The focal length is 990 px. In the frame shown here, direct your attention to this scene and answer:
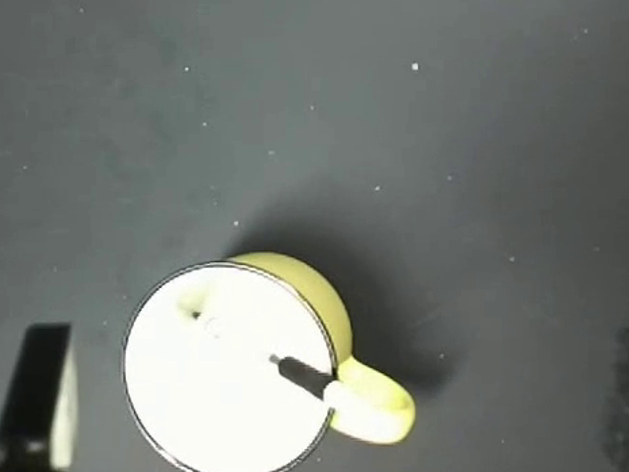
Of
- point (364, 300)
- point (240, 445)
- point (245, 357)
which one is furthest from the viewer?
point (364, 300)

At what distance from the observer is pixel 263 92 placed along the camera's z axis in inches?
19.46

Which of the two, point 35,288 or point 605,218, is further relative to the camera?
point 35,288

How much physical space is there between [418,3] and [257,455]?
0.22 metres

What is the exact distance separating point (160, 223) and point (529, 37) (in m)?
0.20

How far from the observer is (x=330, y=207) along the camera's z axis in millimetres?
495

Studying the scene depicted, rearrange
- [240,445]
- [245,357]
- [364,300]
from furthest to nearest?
[364,300] → [245,357] → [240,445]

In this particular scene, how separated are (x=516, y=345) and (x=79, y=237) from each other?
0.744ft

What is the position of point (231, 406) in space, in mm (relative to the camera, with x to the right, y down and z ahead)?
(-38, 78, 450)

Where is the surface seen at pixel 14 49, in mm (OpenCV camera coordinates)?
(-160, -100, 514)

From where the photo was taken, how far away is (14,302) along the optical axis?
529 mm

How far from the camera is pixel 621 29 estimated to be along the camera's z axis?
465 mm

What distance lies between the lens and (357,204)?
0.49m

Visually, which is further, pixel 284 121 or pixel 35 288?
pixel 35 288

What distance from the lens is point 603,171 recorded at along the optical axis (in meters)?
0.47

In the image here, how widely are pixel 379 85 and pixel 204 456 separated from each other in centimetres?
19.3

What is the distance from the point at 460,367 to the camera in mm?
493

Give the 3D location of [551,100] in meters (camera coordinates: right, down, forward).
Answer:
(0.105, -0.061, 0.473)

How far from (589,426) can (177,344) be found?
0.20m

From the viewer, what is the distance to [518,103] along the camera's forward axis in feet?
1.56

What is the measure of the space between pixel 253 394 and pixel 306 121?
0.14m

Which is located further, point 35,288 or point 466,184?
point 35,288

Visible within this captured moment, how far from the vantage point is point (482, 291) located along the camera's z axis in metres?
0.49
